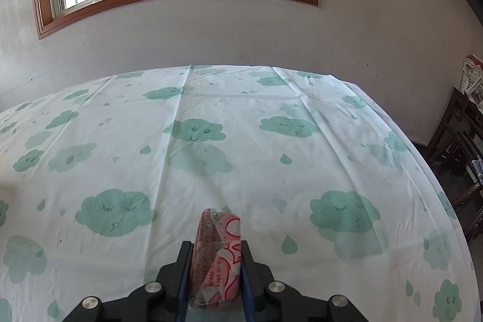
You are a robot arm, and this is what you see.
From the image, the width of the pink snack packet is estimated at 0.02 m.
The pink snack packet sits 0.09 m from the camera.
